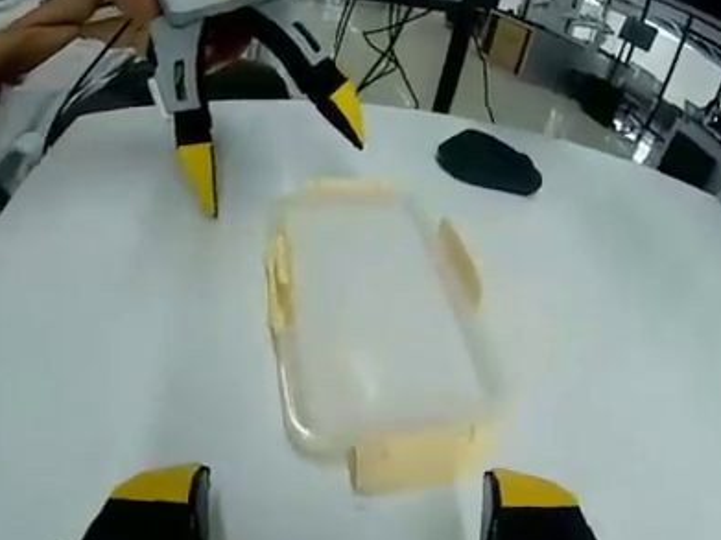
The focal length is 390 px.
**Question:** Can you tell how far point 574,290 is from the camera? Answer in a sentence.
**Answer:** The distance between the lens and point 574,290 is 25.0 cm.

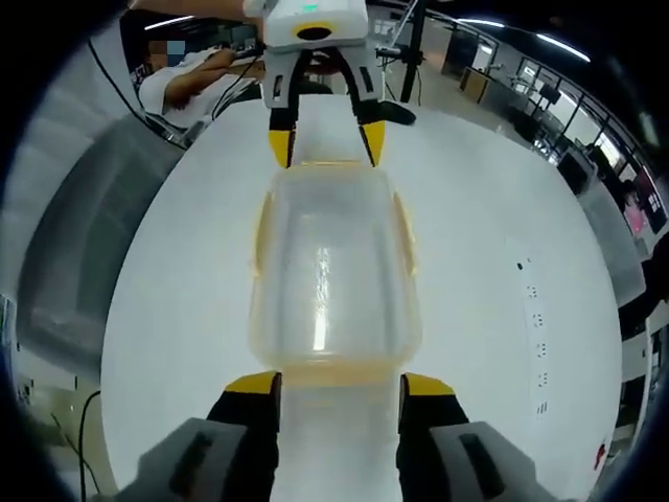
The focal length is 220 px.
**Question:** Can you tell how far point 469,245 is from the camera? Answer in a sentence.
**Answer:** The distance between the lens and point 469,245 is 24.3 cm.

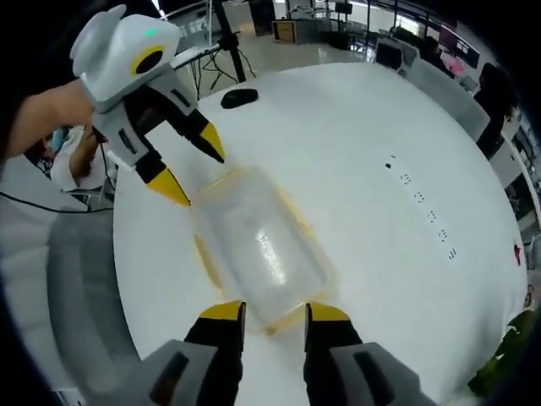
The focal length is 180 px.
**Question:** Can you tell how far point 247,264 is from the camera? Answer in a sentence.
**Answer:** The distance between the lens and point 247,264 is 23.7 cm.

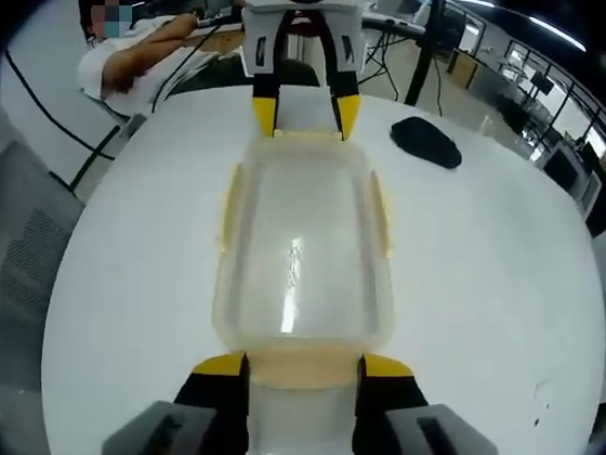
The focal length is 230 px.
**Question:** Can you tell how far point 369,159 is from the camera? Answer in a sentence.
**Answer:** The distance between the lens and point 369,159 is 23.6 cm.

